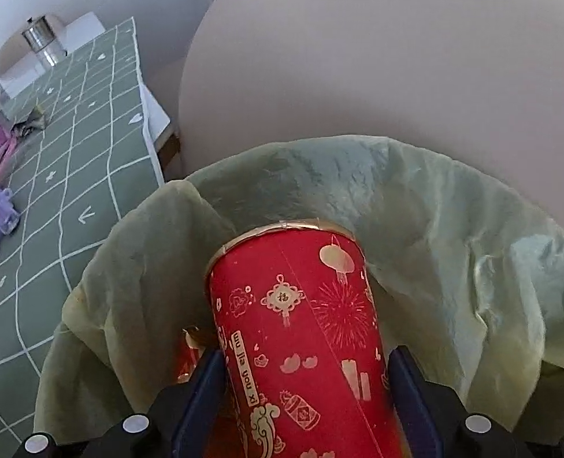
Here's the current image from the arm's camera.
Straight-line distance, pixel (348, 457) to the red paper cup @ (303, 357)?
0.031 m.

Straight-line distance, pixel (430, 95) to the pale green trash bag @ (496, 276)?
0.084 m.

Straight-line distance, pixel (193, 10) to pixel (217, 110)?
2.188 m.

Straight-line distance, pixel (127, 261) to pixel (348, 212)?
0.086 m.

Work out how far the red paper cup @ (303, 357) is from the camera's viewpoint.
0.094 m.

